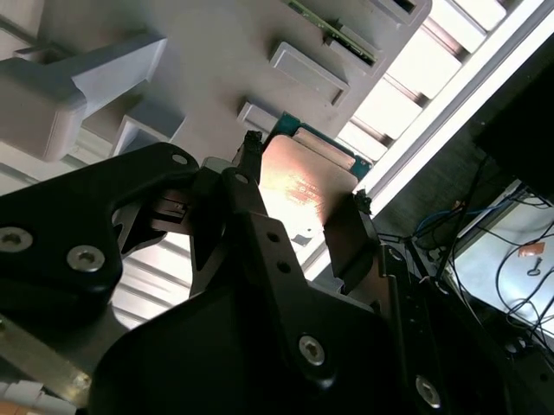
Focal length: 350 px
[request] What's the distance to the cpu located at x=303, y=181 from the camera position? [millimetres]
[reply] It's roughly 148 millimetres from the lens.
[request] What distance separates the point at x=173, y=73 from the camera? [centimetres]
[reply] Estimated at 24.7 centimetres.
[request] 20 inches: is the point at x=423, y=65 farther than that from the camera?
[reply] No
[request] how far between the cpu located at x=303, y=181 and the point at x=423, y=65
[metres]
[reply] roughly 0.168 metres
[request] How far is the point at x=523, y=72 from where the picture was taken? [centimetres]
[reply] Maybe 104.8 centimetres.
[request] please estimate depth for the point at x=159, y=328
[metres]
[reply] Estimated at 0.061 metres.
